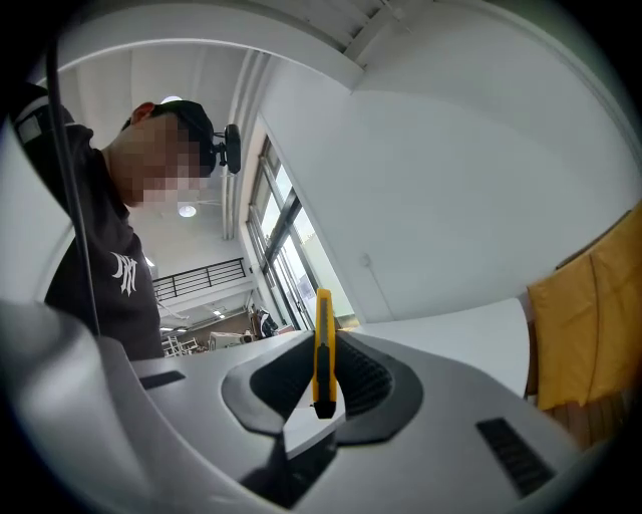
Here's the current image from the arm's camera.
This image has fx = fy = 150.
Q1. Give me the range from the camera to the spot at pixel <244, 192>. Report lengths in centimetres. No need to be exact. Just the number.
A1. 313

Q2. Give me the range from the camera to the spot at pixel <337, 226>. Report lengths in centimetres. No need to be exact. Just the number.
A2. 118

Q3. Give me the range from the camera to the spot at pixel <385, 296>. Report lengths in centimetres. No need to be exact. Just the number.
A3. 98

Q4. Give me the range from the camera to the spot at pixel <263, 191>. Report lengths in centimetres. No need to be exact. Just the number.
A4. 289

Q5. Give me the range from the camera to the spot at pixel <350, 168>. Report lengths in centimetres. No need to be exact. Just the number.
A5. 94

